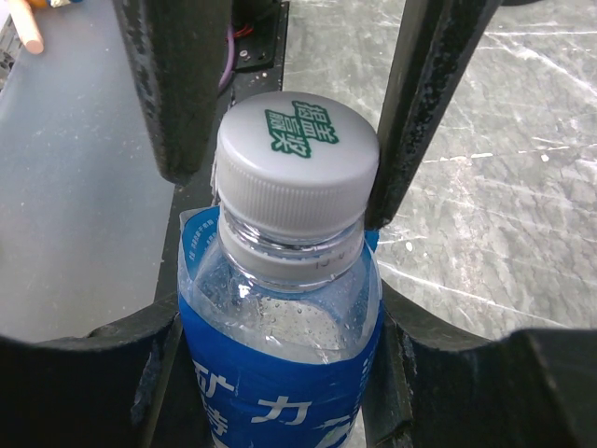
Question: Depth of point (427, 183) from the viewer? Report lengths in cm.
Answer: 34.1 cm

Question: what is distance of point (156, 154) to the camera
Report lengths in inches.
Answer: 2.9 in

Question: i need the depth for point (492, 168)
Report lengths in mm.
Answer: 330 mm

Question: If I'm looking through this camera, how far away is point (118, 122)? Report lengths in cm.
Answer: 49.2 cm

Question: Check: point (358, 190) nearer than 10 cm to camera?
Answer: yes

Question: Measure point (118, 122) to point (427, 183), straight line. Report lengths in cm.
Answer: 40.9 cm

